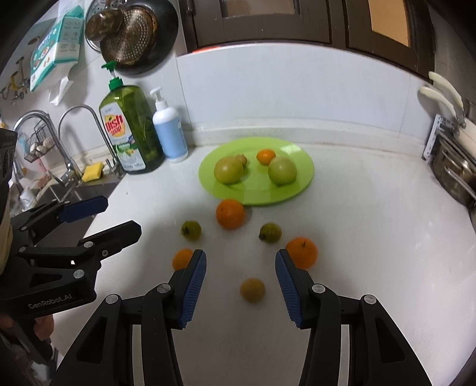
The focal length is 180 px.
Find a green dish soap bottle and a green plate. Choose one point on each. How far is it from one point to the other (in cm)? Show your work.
Green dish soap bottle: pixel (131, 131), depth ≈ 32.2 cm
Green plate: pixel (300, 154), depth ≈ 35.3 cm
Difference across the image ≈ 36.3 cm
Depth difference = 35.3 − 32.2 = 3.1 cm
Straight-line distance = √(difference across the image² + depth difference²) = √(36.3² + 3.1²) = 36.4 cm
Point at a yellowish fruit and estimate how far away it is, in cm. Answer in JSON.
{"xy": [252, 289], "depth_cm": 18.1}
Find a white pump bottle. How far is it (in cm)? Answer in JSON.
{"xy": [170, 131], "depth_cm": 35.6}
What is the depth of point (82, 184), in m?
0.480
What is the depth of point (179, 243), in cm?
25.9
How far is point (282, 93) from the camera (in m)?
0.353
